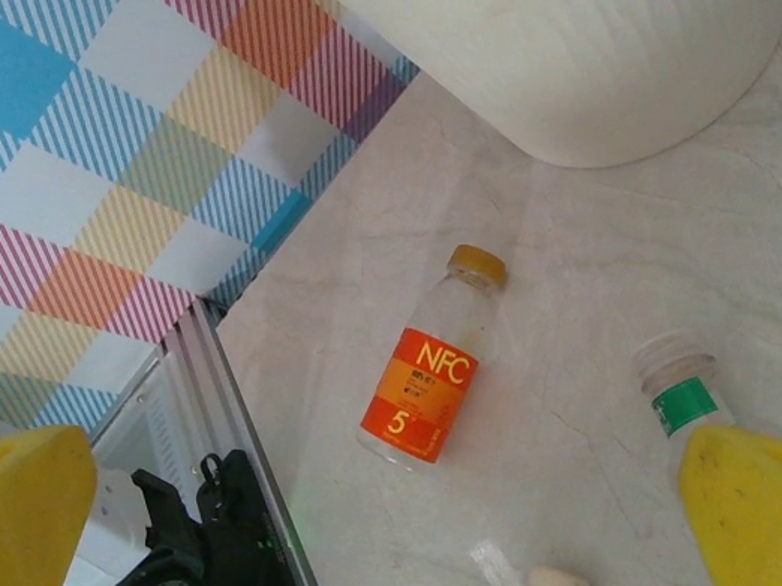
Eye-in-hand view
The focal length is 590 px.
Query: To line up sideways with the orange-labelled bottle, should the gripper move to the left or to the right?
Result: right
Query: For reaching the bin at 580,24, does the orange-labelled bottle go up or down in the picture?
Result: up
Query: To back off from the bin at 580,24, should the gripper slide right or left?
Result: left
